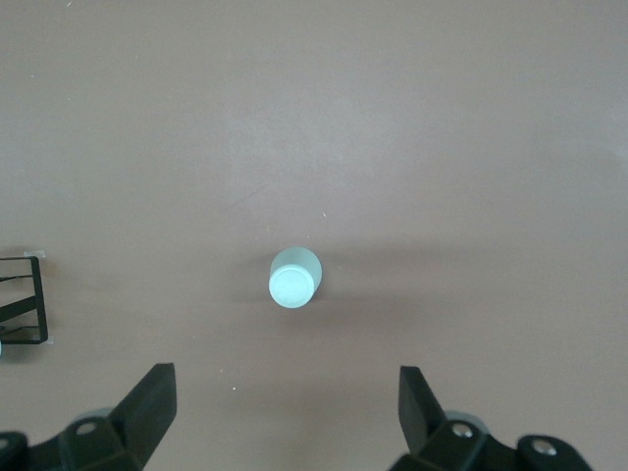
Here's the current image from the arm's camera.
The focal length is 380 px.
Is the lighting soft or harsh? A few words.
Soft, with faint shadows.
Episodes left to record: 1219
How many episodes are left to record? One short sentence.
There are 1219 episodes left to record.
I need the distance between the fingertips and the sage green cup at <294, 278>. Answer in a sentence.
From the end effector fingertips to the sage green cup at <294, 278> it is 30.7 cm.
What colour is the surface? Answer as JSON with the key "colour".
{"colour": "grey"}
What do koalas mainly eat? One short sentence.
Koalas mainly eat eucalyptus leaves.
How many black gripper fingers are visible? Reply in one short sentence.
Two black gripper fingers are visible.
